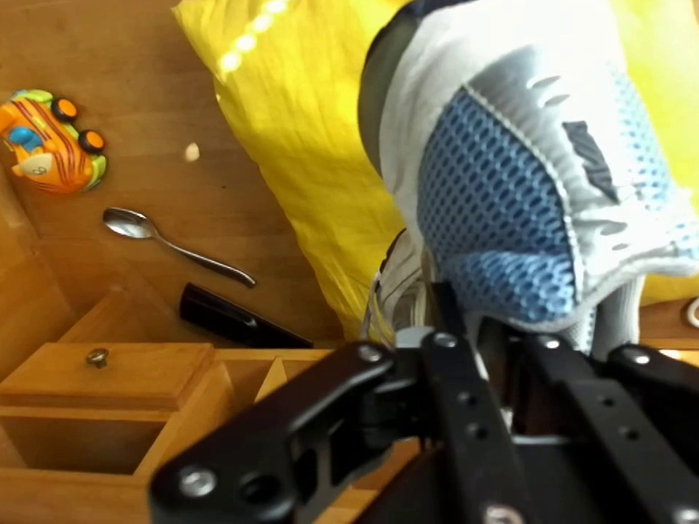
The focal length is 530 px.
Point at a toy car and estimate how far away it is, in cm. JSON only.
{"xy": [52, 143], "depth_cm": 59.6}
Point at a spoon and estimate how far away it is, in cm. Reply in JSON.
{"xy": [179, 247], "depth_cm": 69.4}
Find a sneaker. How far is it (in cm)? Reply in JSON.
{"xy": [500, 188], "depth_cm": 13.9}
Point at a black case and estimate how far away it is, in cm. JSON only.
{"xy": [238, 319], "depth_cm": 71.5}
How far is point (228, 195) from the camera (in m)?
0.648
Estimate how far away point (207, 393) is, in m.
0.540
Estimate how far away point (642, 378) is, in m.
0.114
